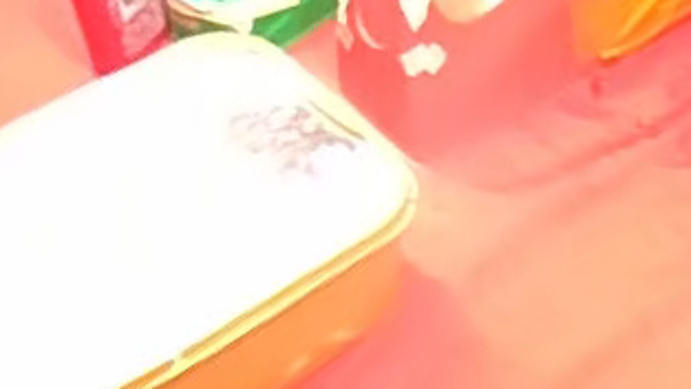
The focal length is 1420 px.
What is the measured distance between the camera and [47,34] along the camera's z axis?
83.2cm

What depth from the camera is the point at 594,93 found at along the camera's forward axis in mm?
714

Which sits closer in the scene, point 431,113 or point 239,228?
point 239,228

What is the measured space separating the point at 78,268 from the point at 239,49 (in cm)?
14.3

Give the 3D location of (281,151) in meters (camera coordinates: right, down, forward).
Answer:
(-0.027, -0.019, 0.623)

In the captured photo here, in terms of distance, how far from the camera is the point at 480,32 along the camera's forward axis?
0.689m

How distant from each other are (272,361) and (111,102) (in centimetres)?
14.8

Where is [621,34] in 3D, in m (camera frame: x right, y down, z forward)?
(0.143, -0.083, 0.728)

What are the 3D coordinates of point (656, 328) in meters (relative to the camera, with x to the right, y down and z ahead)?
(0.134, 0.058, 0.606)

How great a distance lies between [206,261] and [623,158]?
21.3 cm

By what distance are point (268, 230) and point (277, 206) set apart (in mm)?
13

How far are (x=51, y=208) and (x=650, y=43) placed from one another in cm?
31.9

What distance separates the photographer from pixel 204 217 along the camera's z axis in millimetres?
604

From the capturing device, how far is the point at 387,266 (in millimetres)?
640

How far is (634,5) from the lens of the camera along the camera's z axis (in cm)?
72.1

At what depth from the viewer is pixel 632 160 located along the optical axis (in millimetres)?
675

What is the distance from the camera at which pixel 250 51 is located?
2.228 feet

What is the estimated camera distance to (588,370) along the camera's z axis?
0.595 metres

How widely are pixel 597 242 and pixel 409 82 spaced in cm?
12.1
